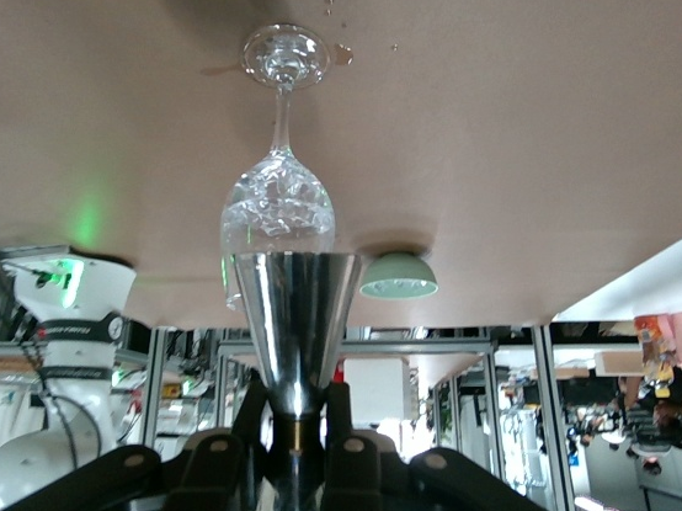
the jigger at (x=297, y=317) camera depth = 0.141 m.
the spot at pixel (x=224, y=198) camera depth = 0.607 m.
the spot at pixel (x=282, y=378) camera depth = 0.143 m.
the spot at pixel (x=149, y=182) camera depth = 0.562 m.
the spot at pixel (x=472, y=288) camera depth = 1.054 m.
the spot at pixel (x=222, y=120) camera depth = 0.443 m.
